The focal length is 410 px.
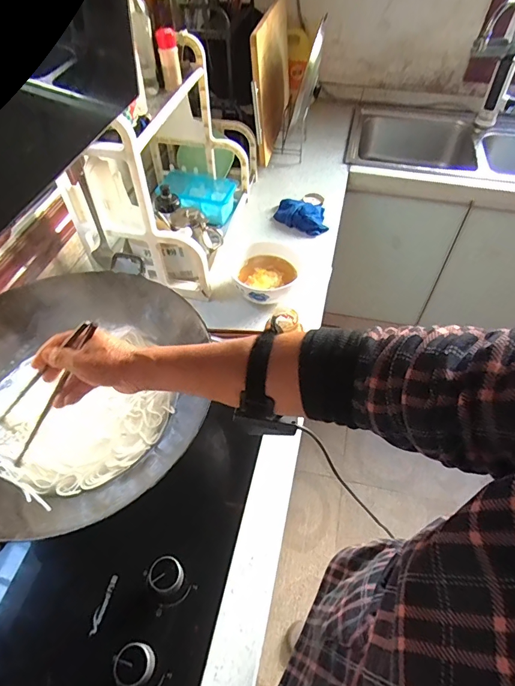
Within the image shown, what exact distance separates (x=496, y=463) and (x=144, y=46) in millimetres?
870

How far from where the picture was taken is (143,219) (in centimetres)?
75.7

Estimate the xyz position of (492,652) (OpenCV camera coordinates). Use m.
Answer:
(0.115, 0.151, 0.199)

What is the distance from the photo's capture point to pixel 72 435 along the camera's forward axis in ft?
1.841

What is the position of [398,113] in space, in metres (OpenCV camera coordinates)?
(0.490, -0.802, 1.422)

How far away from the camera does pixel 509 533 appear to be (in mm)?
201

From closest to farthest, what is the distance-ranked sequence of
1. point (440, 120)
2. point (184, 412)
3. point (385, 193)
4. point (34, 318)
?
point (34, 318) → point (184, 412) → point (385, 193) → point (440, 120)

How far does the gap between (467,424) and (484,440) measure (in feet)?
0.041

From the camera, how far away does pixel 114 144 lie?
65.0cm

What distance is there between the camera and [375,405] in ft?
1.027

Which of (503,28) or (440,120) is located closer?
(503,28)

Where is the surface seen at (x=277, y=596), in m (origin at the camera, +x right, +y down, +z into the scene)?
(0.057, 0.746, 1.200)

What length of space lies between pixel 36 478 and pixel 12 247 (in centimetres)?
41.7

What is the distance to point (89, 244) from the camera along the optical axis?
2.693 ft

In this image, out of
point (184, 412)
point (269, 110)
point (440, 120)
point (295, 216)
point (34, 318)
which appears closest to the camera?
point (34, 318)

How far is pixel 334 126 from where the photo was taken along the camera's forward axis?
1306 millimetres

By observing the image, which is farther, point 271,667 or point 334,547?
point 334,547

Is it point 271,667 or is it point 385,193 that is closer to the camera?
point 271,667

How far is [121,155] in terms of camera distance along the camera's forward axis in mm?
654

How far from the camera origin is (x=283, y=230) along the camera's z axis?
1030 mm

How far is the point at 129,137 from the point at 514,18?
1.227 meters

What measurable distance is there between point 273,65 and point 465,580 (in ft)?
4.005

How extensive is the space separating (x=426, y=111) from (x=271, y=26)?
0.697 meters
